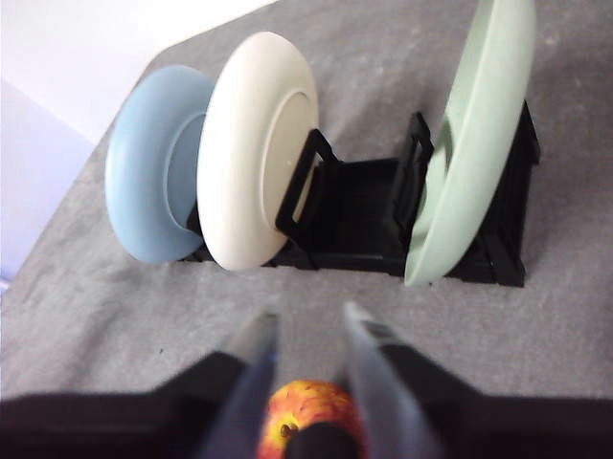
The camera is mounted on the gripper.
the spot at (x=591, y=41) camera distance = 37.1cm
far object the spot at (x=129, y=281) vs the spot at (x=505, y=54) = the spot at (x=129, y=281)
range to the spot at (x=547, y=179) = 33.1cm
